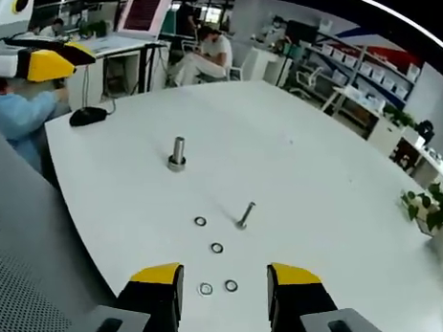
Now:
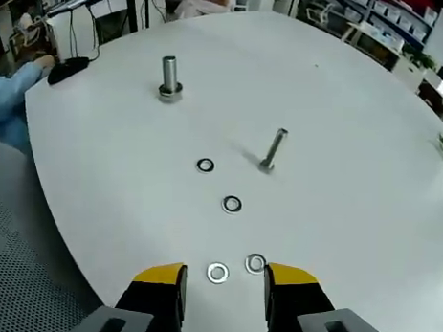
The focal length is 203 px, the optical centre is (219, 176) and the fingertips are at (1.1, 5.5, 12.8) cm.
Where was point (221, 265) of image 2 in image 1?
[207, 285]
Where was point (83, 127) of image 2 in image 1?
[106, 177]
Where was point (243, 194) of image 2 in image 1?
[225, 242]
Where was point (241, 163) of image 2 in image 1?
[225, 221]
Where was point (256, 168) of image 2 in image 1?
[234, 226]
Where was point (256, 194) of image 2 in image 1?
[234, 243]
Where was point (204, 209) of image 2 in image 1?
[196, 249]
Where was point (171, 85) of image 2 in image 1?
[178, 158]
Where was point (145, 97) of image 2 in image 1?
[156, 162]
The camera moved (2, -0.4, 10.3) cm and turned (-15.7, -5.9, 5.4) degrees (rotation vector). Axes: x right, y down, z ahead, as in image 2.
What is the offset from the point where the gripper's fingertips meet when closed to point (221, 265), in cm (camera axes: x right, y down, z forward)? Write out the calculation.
Same point in image 1: (207, 285)
Lens distortion: too large to triangulate
Estimated depth ≈ 16.4 cm
Right of the camera ≈ 0.2 cm
Down from the camera ≈ 7.8 cm
From the fingertips = (right, down, depth) − fingertips = (0.2, 7.8, 16.4) − (1.1, 5.5, 12.8) = (-0.9, 2.3, 3.6) cm
If I closed now, would that point be between the fingertips? no
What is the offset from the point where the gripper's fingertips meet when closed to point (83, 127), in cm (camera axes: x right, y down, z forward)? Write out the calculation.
Same point in image 1: (106, 177)
Lens distortion: too large to triangulate
Estimated depth ≈ 23.7 cm
Right of the camera ≈ -19.5 cm
Down from the camera ≈ -6.9 cm
From the fingertips = (right, down, depth) − fingertips = (-19.5, -6.9, 23.7) − (1.1, 5.5, 12.8) = (-20.6, -12.4, 10.9) cm
If I closed now, would that point be between the fingertips? no
